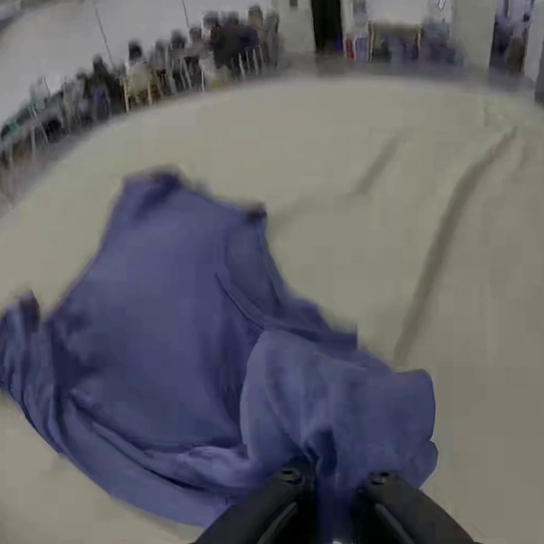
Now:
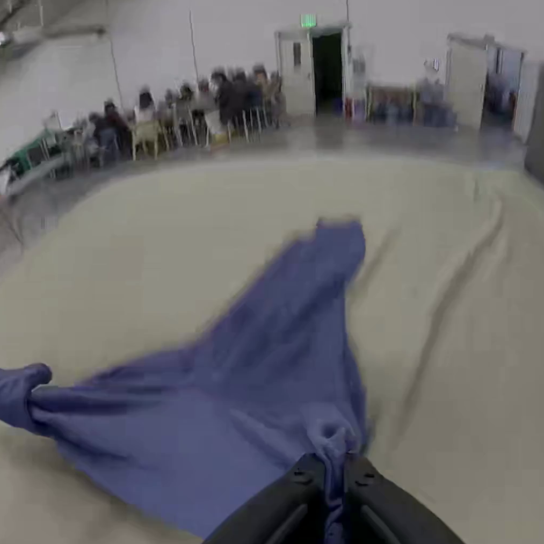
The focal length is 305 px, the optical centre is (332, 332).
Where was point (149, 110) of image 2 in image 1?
[140, 62]
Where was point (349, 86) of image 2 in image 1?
[350, 25]
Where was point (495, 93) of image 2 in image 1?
[504, 36]
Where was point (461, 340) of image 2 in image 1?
[478, 226]
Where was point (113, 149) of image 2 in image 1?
[105, 104]
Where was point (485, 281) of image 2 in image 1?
[499, 179]
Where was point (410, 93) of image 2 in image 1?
[414, 30]
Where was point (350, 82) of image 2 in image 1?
[351, 21]
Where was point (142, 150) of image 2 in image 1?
[135, 101]
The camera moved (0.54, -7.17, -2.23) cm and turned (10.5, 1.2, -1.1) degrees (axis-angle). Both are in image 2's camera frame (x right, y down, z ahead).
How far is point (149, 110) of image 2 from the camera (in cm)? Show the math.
Match in image 1: (140, 62)
Lens distortion: too large to triangulate
Depth by eye ≈ 345.4 cm
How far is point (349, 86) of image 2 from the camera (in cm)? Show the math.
Match in image 1: (350, 25)
Lens distortion: too large to triangulate
Depth by eye ≈ 496.7 cm
